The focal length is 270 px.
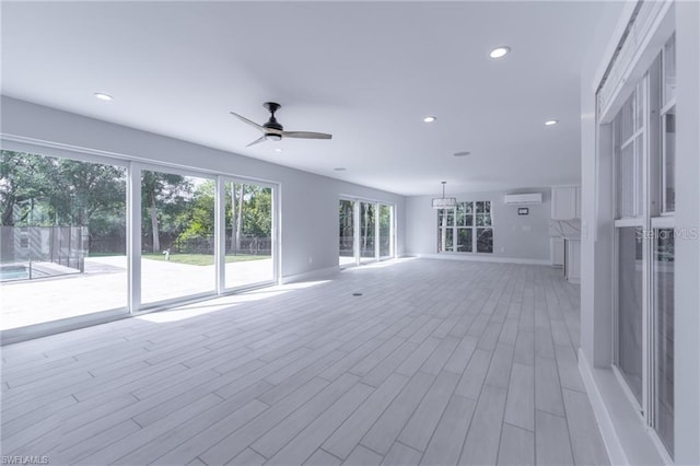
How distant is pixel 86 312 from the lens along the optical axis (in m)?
3.56

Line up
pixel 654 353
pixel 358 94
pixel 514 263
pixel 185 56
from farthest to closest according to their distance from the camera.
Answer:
1. pixel 514 263
2. pixel 358 94
3. pixel 185 56
4. pixel 654 353

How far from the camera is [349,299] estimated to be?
4.70 m

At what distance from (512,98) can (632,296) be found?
2.14 meters

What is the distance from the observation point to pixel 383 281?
625 centimetres

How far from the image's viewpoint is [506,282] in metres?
6.10

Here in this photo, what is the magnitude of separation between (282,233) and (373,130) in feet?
10.4

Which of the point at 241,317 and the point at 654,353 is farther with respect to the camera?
the point at 241,317

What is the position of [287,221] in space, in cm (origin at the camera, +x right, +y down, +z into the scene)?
(-140, -26, 611)

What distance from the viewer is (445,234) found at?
10.9 metres

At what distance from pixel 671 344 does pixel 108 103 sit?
482cm

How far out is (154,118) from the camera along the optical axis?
341 centimetres

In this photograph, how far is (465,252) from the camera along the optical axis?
10.6 m

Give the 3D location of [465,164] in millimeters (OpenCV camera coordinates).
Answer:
(2465, -1460, 5867)

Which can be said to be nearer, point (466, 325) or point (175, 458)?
point (175, 458)

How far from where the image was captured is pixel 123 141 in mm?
3650

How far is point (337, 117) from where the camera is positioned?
3369mm

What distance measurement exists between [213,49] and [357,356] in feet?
9.27

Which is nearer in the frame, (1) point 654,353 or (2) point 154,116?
(1) point 654,353

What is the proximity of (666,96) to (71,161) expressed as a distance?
5415mm

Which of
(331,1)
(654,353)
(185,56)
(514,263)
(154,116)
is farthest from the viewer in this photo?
(514,263)

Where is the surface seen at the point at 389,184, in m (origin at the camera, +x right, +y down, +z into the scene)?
(1.24, -1.51, 8.53)

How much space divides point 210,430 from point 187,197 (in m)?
3.94
